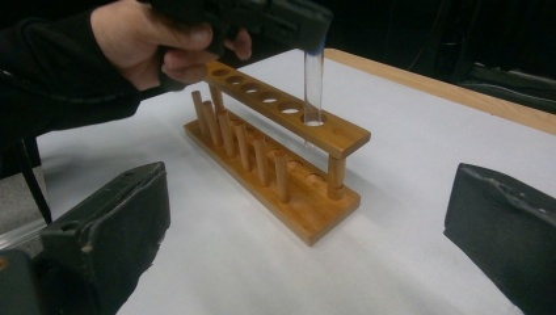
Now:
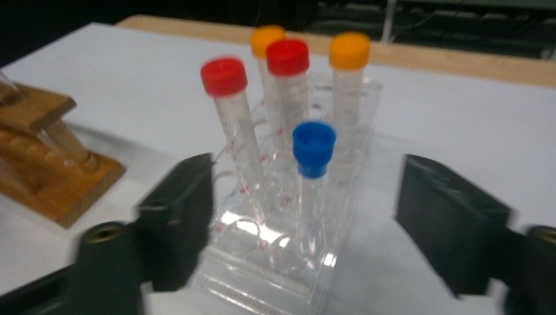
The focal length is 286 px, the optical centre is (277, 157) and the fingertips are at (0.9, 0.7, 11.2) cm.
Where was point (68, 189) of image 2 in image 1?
[318, 209]
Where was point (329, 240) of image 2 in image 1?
out of view
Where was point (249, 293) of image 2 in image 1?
out of view
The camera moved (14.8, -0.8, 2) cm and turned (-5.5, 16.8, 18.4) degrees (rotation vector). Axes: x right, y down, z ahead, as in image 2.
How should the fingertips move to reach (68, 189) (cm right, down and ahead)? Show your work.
Match in image 1: (318, 209)
Lens distortion: small
Corrected for the turn = (318, 209) rotated by (5.5, -16.8, -18.4) degrees = (245, 179)
Disparity in x = 245 − 68 = 177 px
Pixels from centre = 245 − 277 = -32 px
Depth = (focal length × move right − pixels from centre × move ahead) / disparity = (286 × 14.8 − (-32) × 2) / 177 = (4232.8 − (-64)) / 177 = 4296.8 / 177 = 24.3 cm
Right of the camera ≈ -18.0 cm
Down from the camera ≈ 2.8 cm
From the fingertips = (right, down, depth) − fingertips = (-18.0, 2.8, 24.3) − (0.9, 0.7, 11.2) = (-18.9, 2.1, 13.1) cm
Between the fingers? no
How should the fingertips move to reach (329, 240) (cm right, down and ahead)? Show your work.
Match in image 1: out of view, so can't triangulate
Depth by eye ≈ 13.7 cm
Right of the camera = (x − centre x) × depth / focal length = (329 − 277) × 13.7 / 286 = 2.5 cm
Down from the camera = (y − centre y) × depth / focal length = (240 − 157) × 13.7 / 286 = 4.0 cm
From the fingertips = (right, down, depth) − fingertips = (2.5, 4.0, 13.7) − (0.9, 0.7, 11.2) = (1.6, 3.3, 2.5) cm
Between the fingers? no
